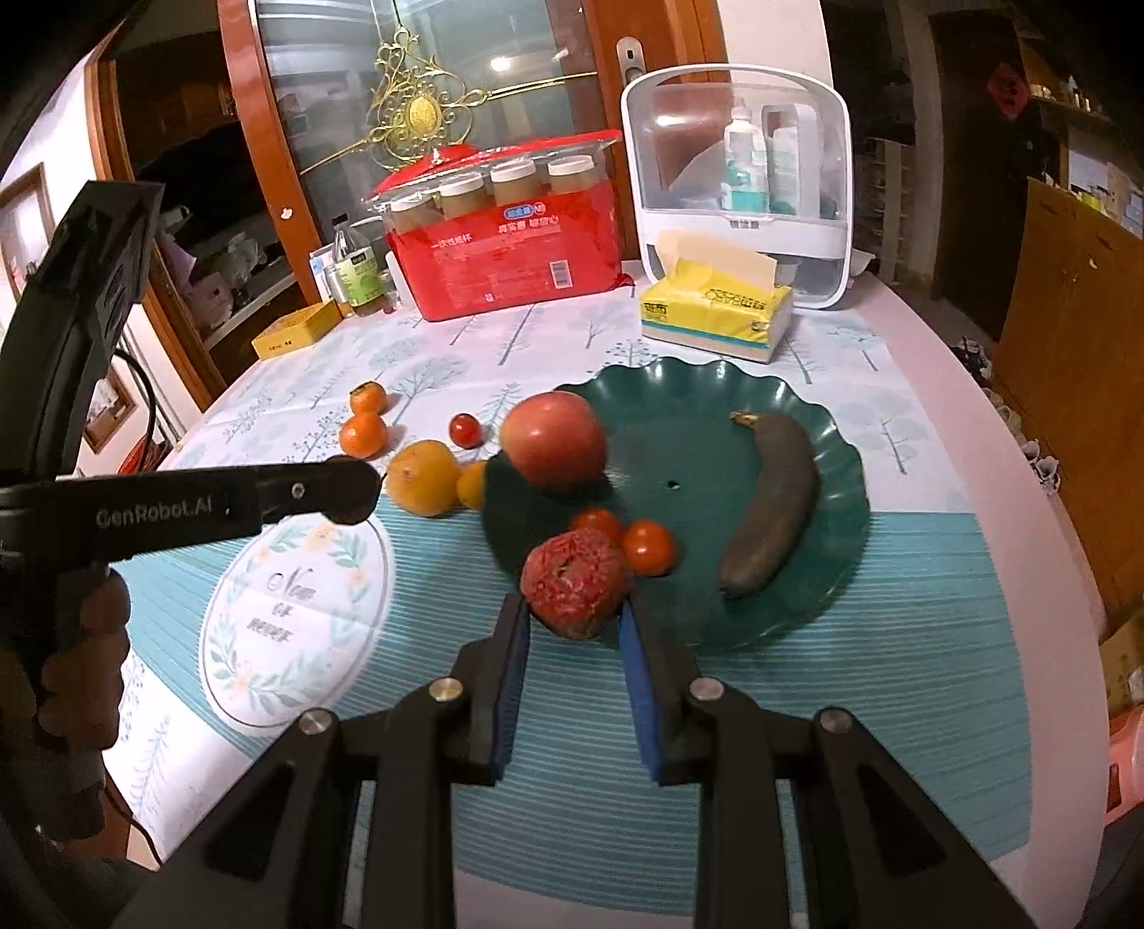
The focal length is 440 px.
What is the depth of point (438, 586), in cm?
25.8
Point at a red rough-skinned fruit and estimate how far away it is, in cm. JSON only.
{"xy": [575, 585], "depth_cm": 10.7}
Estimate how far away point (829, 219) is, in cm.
34.3
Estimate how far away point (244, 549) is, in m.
0.32
